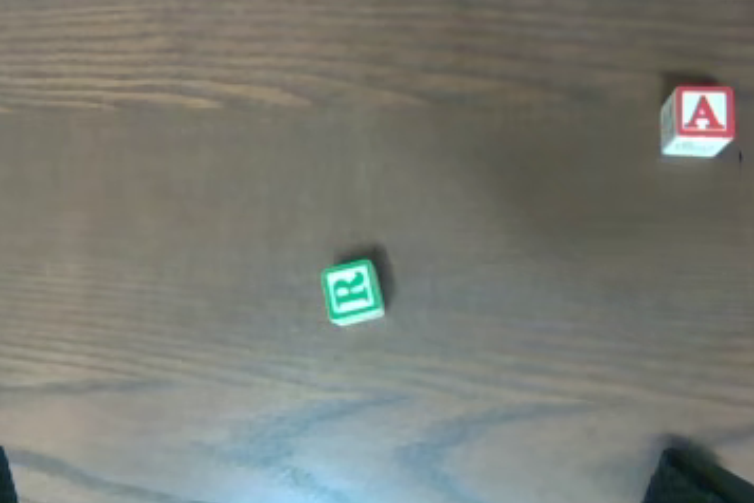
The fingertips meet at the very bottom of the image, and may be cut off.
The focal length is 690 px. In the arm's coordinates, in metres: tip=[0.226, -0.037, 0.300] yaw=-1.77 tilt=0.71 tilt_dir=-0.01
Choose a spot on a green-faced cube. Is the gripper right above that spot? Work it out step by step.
Green-faced cube: at (351, 290)
Going straight down, the gripper lands at: (403, 423)
Offset right in the picture ~ -0.027 m
Offset up in the picture ~ 0.073 m
Picture right, in the arm's axes = (cos(yaw), sin(yaw)) = (cos(-1.77), sin(-1.77)) = (-0.198, -0.980)
Picture up, in the arm's axes = (-sin(yaw), cos(yaw)) = (0.980, -0.198)
Move = offset right * picture right + offset up * picture up = -0.027 * (-0.198, -0.980) + 0.073 * (0.980, -0.198) = (0.077, 0.012) m
New position = tip + move = (0.226, -0.037) + (0.077, 0.012) = (0.303, -0.025) m
Distance to move = sqrt(0.077**2 + 0.012**2) = 0.078 m
Lined up (within 0.02 m)? 0.078 >= 0.02, so no
